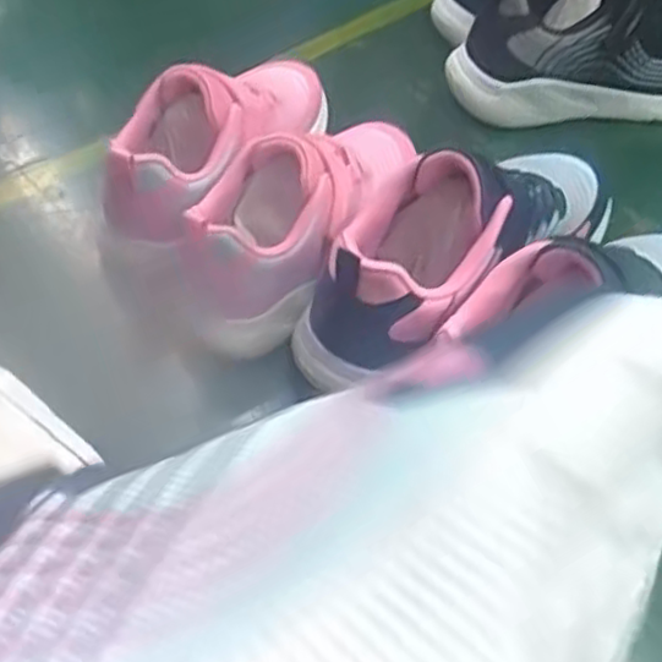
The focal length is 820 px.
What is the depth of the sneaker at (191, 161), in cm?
50.4
